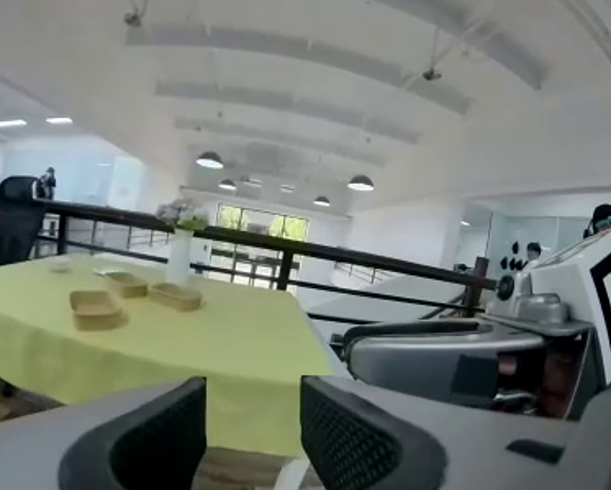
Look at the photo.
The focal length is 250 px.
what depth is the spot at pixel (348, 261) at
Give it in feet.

Roughly 4.7 feet

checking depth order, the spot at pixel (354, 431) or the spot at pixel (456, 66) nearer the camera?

The spot at pixel (354, 431)

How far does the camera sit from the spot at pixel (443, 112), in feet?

Roughly 13.0 feet

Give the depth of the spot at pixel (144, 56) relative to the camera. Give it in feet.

Roughly 9.8 feet

